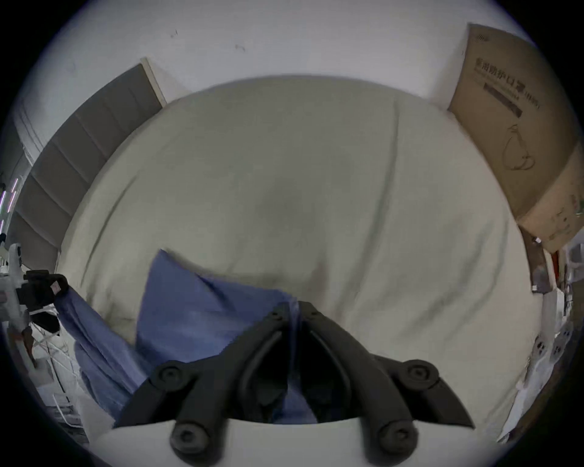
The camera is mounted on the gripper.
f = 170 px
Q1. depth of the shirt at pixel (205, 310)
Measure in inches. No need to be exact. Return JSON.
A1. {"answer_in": 6}

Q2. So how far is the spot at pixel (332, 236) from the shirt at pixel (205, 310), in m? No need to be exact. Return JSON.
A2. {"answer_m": 0.16}

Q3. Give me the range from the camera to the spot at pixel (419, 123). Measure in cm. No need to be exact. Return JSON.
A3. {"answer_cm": 30}

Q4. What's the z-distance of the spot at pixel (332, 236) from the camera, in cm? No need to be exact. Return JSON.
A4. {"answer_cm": 19}

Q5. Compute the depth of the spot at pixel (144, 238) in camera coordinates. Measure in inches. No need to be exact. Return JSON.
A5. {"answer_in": 8}

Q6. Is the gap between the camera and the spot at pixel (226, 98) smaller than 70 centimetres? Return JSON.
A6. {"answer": true}

